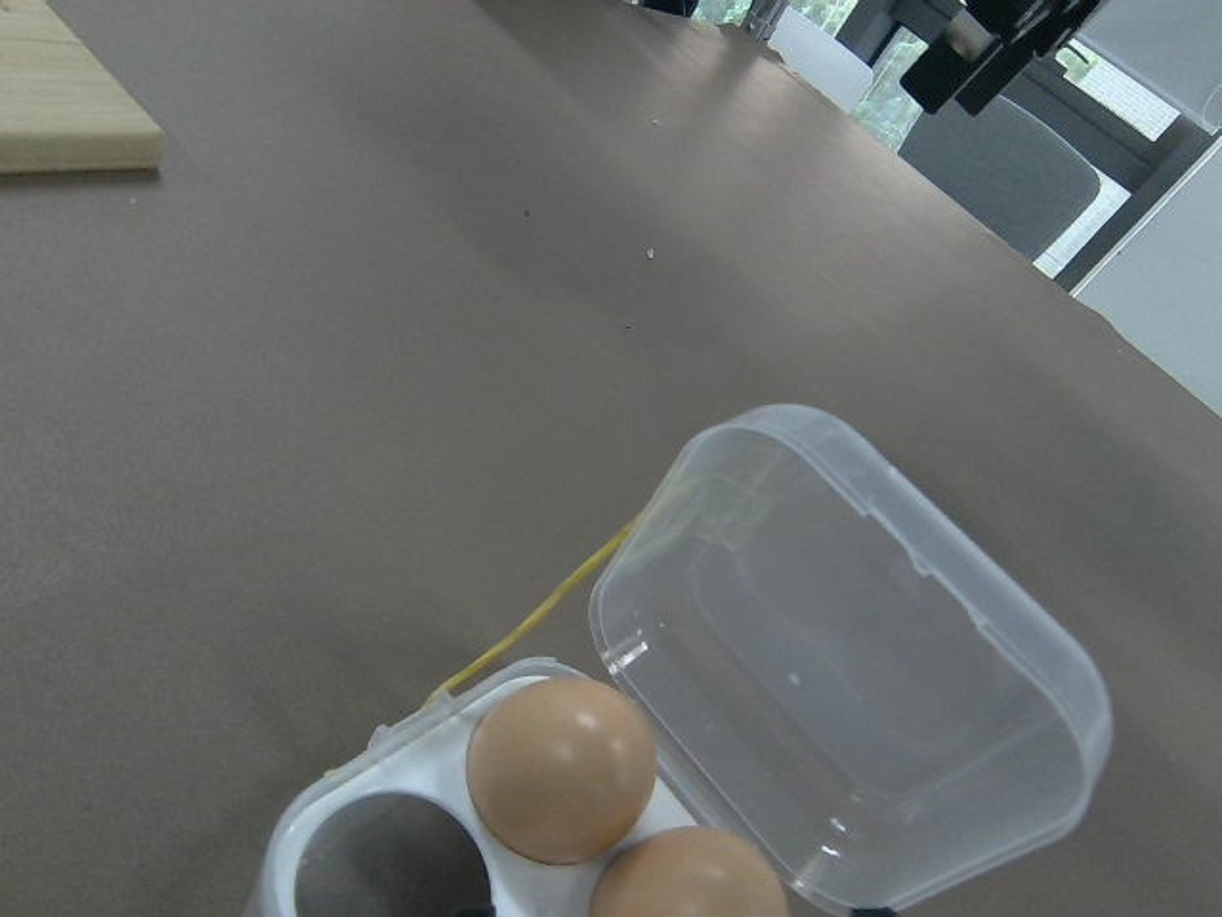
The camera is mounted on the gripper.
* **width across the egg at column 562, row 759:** 0.041 metres
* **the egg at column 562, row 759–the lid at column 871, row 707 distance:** 0.077 metres
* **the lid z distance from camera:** 0.215 metres
